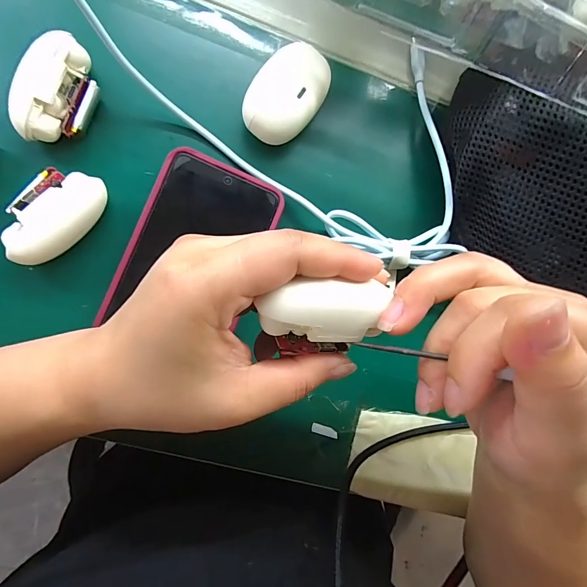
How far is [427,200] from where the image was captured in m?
0.26

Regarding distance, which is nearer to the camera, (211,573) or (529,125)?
(211,573)

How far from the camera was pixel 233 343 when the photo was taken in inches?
5.48

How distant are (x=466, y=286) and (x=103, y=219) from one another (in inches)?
8.65

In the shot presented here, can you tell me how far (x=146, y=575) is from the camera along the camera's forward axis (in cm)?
17.9

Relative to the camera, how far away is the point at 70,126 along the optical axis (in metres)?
0.22

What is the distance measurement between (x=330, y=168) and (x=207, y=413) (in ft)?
0.65

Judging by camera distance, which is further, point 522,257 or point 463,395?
point 522,257

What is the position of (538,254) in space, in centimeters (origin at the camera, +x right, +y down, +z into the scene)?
(15.5, -2.4, 22.7)

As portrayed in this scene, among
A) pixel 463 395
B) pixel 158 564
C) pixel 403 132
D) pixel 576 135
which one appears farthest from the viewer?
pixel 403 132

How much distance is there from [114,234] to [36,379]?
0.12 meters

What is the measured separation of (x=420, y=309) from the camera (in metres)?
0.14

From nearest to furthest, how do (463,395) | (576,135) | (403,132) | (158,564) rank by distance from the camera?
(463,395) < (158,564) < (576,135) < (403,132)

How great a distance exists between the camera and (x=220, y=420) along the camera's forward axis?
140 mm

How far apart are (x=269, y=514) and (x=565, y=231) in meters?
0.25

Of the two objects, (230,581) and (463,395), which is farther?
(230,581)

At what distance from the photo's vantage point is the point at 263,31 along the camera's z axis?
25.3 cm

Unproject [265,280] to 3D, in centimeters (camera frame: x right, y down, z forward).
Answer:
(-1.0, -0.4, 12.6)

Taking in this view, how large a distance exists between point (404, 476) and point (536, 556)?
0.296 ft

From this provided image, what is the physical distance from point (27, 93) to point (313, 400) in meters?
0.26

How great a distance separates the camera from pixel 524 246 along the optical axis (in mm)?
228

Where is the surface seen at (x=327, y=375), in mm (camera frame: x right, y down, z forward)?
(15, 36, 157)

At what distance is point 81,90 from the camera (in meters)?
0.21
